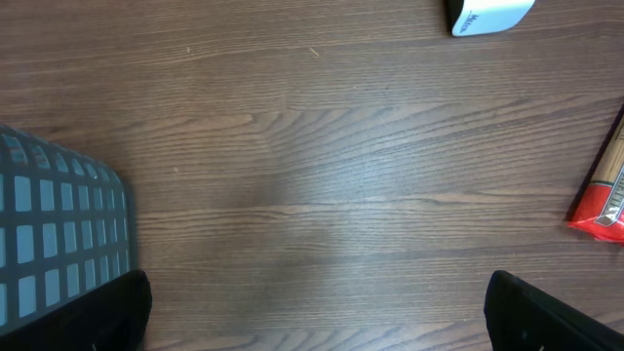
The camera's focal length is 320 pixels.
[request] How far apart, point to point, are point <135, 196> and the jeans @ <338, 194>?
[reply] No jeans in view, so I can't say.
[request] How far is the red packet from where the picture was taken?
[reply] 15.3 in from the camera.
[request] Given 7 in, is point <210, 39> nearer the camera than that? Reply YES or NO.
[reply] NO
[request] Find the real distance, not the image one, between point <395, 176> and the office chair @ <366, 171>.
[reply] I can't see the office chair here.
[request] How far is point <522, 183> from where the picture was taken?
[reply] Somewhere near 16.2 in.
